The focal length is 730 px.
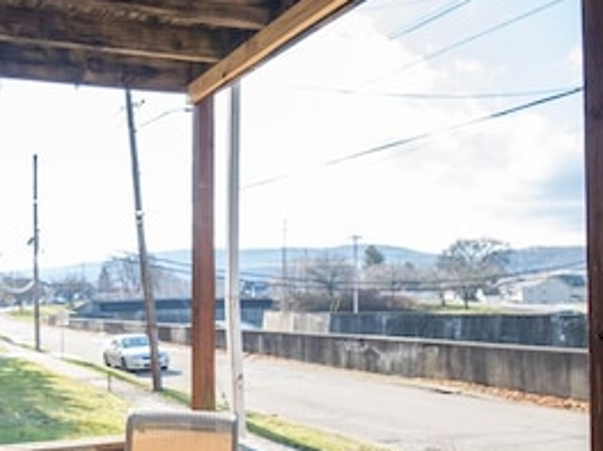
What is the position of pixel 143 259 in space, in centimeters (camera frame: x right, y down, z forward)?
(-307, 66, 1368)

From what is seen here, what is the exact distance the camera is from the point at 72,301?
51.1 metres

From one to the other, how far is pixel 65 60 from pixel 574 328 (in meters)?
15.2

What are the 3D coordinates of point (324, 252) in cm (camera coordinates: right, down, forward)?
(122, 190, 4849)

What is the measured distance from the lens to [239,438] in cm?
305

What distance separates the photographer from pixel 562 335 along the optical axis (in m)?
17.5

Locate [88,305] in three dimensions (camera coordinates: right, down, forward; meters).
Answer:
(-12.28, 4.60, 40.09)

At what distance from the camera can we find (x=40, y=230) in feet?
81.7

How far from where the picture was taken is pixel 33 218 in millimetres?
24472

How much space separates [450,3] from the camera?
33.2 ft

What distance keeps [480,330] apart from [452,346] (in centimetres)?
601

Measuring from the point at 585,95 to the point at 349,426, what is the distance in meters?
8.56

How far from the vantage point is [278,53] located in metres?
3.50

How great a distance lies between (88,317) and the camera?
36.8 metres

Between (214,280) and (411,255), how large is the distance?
2511 inches

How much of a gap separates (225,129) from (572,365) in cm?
794

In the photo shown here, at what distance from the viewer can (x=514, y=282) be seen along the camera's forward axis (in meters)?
32.0
